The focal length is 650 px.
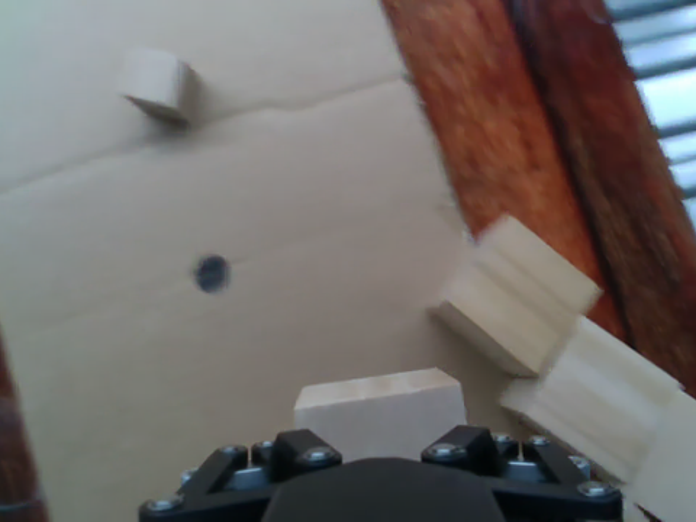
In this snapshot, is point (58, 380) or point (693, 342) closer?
point (693, 342)

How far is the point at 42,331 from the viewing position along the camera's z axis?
0.413 meters

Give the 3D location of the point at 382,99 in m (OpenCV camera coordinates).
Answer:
(0.021, -0.101, 0.409)

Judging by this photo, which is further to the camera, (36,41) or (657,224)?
(36,41)

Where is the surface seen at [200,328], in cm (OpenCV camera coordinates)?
(-8.8, 4.1, 40.2)

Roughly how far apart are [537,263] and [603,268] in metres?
0.082

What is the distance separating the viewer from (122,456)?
15.77 inches

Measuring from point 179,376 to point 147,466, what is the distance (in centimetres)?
5.5

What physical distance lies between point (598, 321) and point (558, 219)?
0.066m

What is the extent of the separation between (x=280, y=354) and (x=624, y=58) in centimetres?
28.3

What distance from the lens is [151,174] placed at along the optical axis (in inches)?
16.30

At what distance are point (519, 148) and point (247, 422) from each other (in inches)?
9.28

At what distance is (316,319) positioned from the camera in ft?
1.302

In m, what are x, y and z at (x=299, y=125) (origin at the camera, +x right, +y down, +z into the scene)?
(-0.030, -0.084, 0.410)

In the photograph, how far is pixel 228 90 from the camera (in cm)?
41.5

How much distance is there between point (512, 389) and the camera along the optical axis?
1.216ft

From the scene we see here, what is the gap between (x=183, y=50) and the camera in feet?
1.377

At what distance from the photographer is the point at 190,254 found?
1.336ft

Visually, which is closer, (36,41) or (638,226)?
(638,226)

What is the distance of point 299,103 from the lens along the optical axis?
0.411 meters

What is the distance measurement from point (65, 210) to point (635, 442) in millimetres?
353
